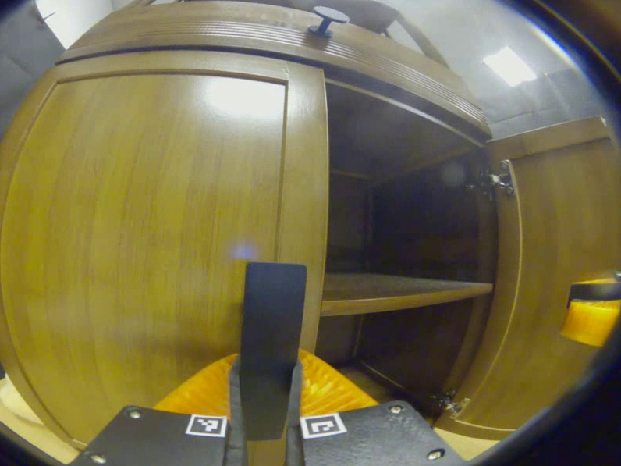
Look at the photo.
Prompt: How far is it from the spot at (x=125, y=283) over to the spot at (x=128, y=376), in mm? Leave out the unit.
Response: 27

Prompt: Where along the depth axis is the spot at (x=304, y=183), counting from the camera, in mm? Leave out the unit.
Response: 42

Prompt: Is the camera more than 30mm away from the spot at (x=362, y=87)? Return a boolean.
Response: True

